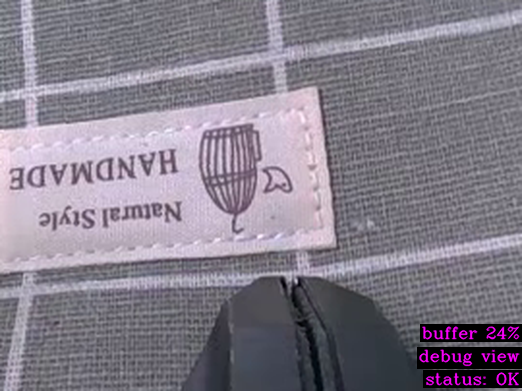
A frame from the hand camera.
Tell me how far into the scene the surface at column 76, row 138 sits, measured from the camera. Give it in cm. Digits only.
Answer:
11.4
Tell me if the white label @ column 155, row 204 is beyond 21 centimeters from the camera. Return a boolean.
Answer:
False
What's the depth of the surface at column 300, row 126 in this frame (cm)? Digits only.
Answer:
10.8
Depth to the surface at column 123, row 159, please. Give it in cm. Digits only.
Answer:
11.2
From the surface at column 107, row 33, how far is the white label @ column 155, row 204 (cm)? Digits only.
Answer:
3.0
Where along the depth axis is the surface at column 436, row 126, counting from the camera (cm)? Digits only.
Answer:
10.5
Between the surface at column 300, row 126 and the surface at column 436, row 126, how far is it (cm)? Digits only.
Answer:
1.8
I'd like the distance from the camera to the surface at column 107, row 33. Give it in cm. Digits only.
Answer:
12.0
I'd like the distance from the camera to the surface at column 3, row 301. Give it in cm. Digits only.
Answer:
10.4
